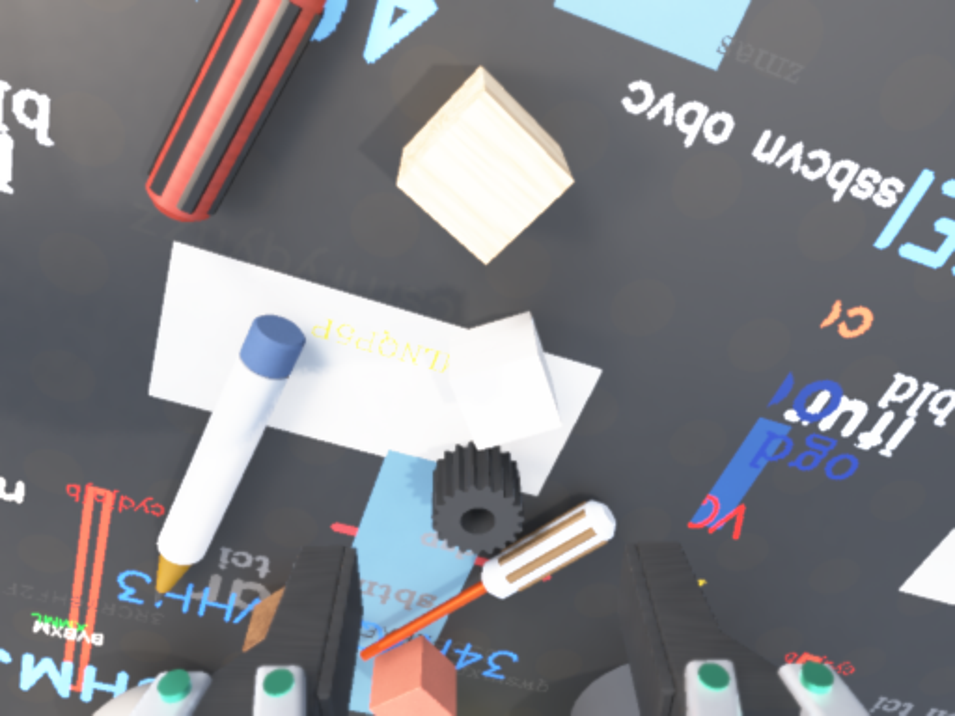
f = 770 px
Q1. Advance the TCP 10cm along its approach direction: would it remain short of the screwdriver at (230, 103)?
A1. No.

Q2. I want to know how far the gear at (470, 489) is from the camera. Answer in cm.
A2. The photo places the gear at (470, 489) at a depth of 23.8cm.

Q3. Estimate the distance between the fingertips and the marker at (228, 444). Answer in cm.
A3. The Euclidean distance from the gripper fingertips to the marker at (228, 444) is 12.1cm.

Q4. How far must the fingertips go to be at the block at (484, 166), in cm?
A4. The distance from the fingertips to the block at (484, 166) is 9.2cm.

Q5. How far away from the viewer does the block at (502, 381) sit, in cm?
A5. The estimated depth of the block at (502, 381) from the camera is 21.4cm.

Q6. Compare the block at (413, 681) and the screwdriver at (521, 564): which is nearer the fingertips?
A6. Given the block at (413, 681) and the screwdriver at (521, 564), the closer one to the gripper is the screwdriver.

